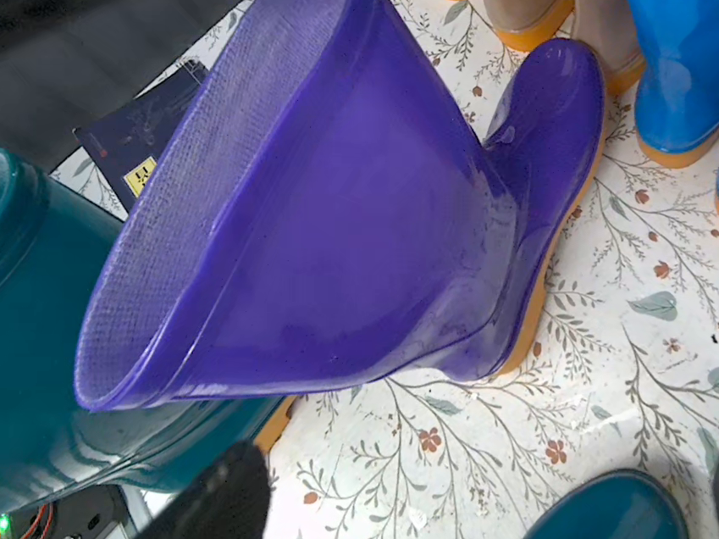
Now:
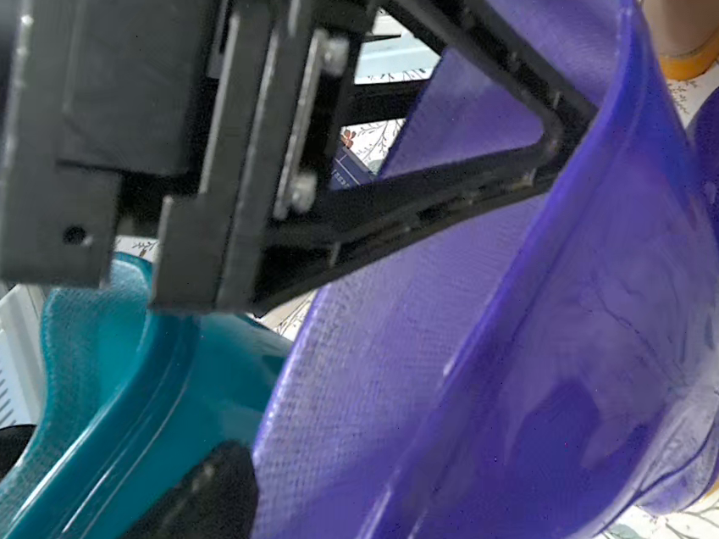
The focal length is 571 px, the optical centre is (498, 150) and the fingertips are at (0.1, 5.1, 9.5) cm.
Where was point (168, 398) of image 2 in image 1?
[21, 250]
